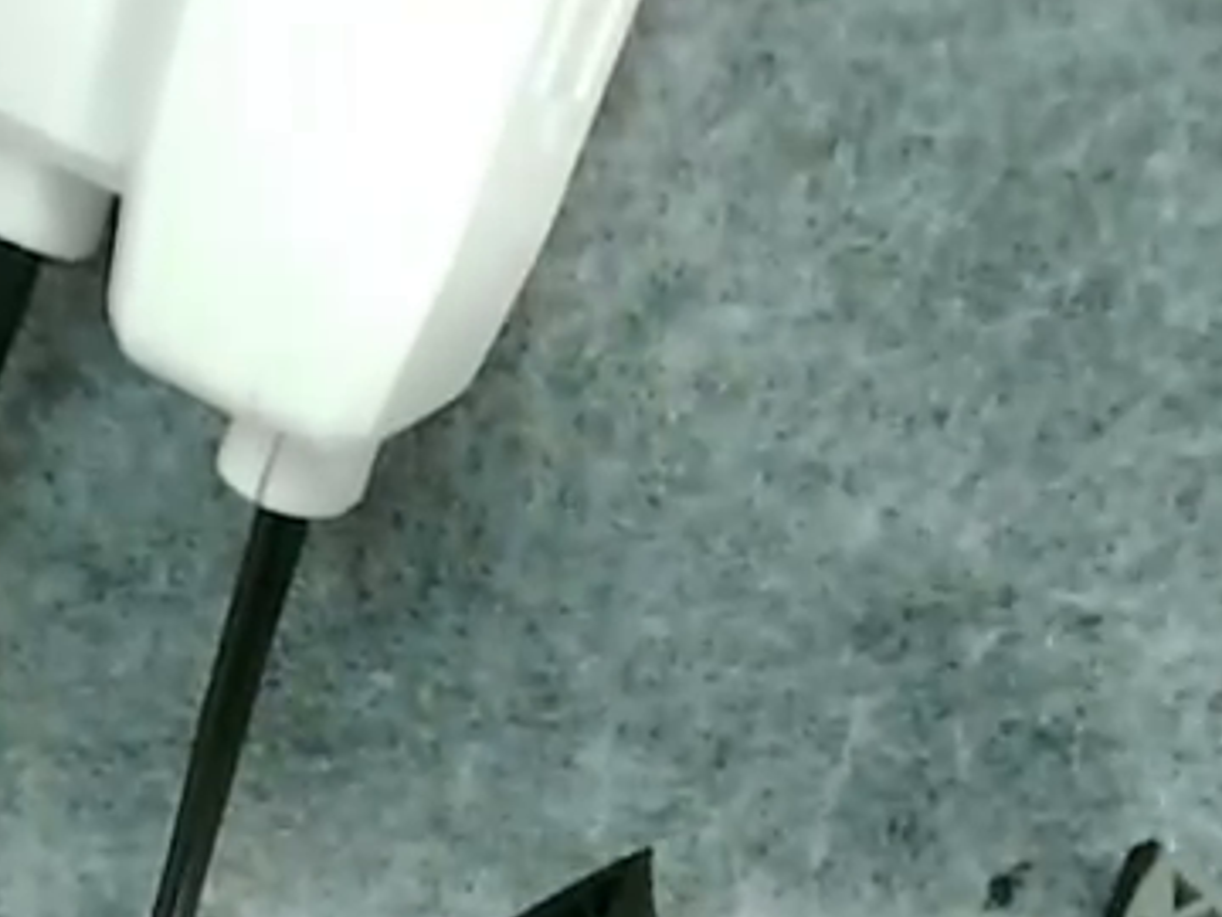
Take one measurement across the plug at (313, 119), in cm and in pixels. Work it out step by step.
Real size ≈ 2.8 cm
Edges: (163, 61), (555, 213)
Size in the image = √((555 − 163)² + (213 − 61)²) = 420 px
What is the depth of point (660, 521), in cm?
11.9
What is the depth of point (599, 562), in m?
0.121
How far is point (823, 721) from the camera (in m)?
0.122
